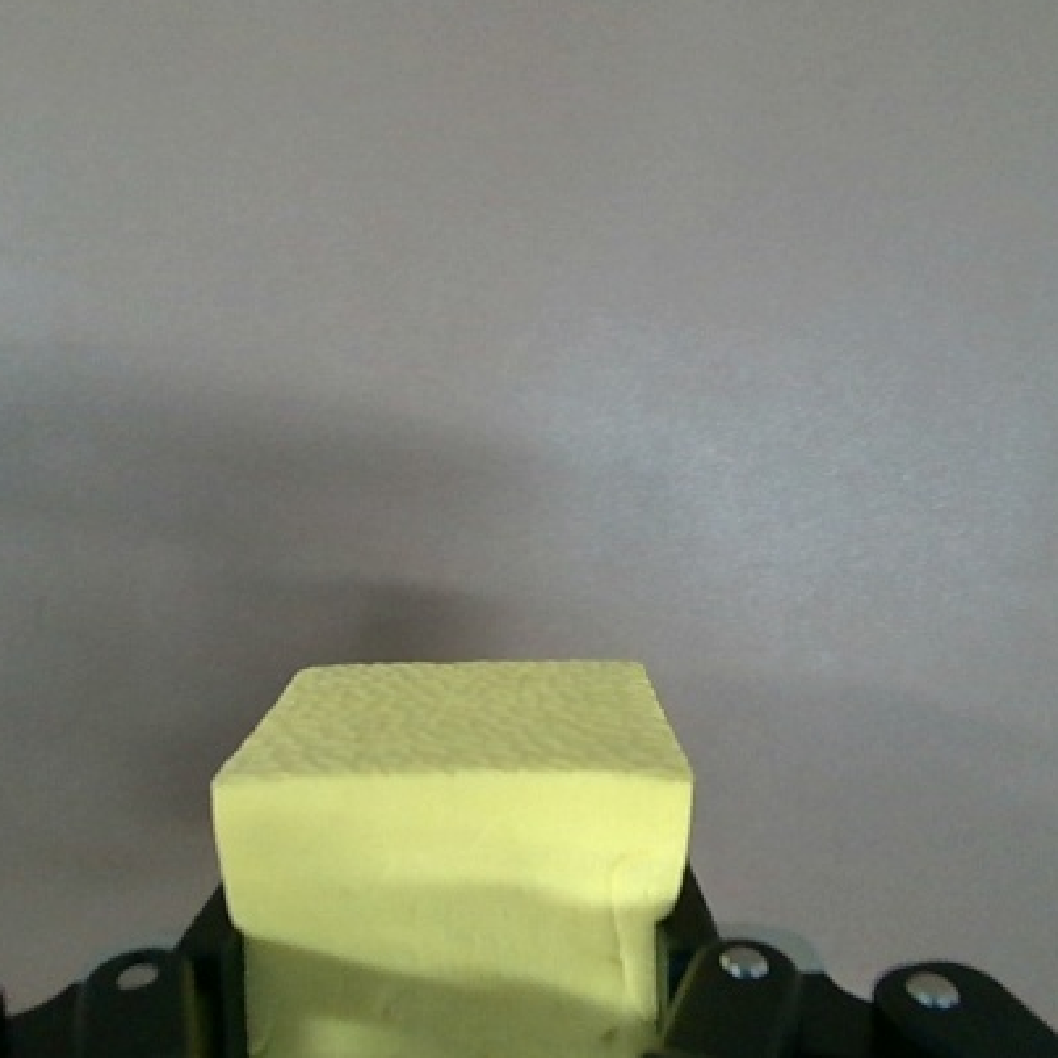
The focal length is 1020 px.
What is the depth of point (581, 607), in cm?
27.5
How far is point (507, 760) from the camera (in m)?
0.126
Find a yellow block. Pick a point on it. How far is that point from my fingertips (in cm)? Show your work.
Where the fingertips would meet: pixel (466, 865), depth ≈ 16.4 cm
Yellow block: pixel (455, 844), depth ≈ 12.1 cm
Forward = object depth − fingertip depth = 12.1 − 16.4 = -4.3 cm
Right of the fingertips ≈ 0.2 cm
Down from the fingertips ≈ -1.8 cm
Total distance = √(forward² + right² + down²) = √((-4.3)² + 0.2² + (-1.8)²) = 4.7 cm
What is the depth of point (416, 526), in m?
0.275
